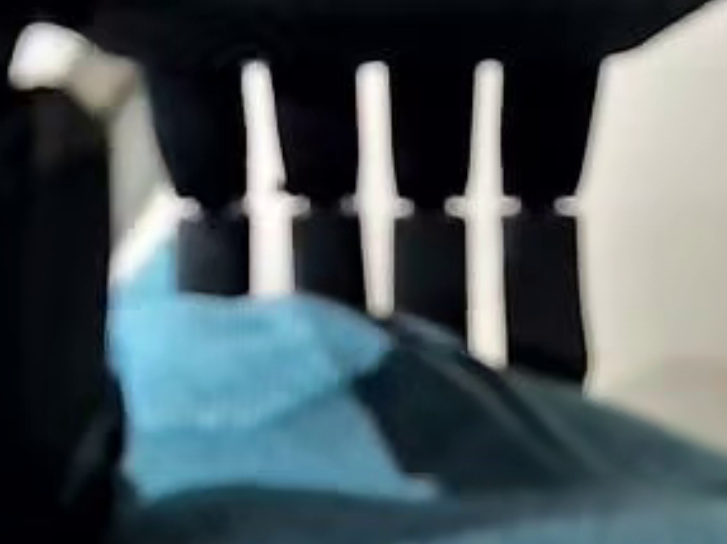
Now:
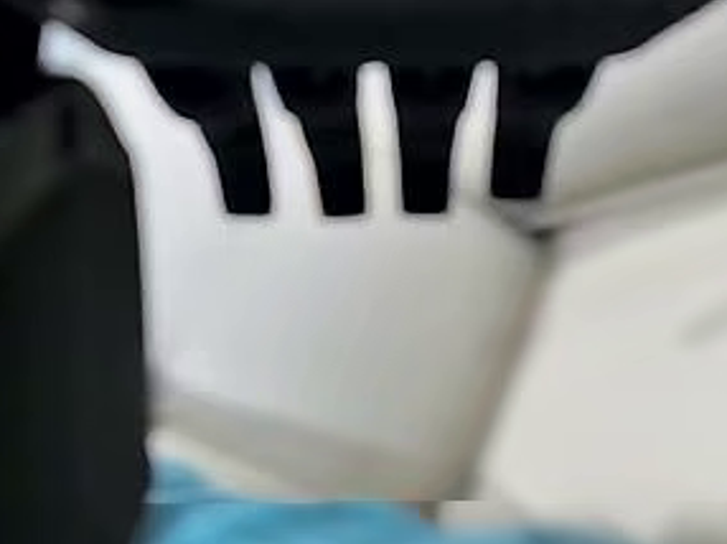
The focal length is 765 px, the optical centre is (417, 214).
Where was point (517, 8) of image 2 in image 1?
on the gripper
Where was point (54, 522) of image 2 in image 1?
on the gripper
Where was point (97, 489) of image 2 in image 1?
on the gripper
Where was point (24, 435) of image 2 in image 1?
on the gripper
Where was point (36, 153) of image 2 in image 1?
on the gripper
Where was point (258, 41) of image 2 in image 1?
on the gripper
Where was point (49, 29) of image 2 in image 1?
on the gripper
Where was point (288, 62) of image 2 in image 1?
on the gripper
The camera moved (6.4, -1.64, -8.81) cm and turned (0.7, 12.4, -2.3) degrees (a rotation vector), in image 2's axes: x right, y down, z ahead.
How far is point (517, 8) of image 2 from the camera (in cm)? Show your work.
In image 1: it moves with the camera, so can't triangulate
Depth by eye ~ 7.6 cm
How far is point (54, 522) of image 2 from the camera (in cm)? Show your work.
In image 1: it moves with the camera, so can't triangulate
Depth by eye ~ 6.9 cm
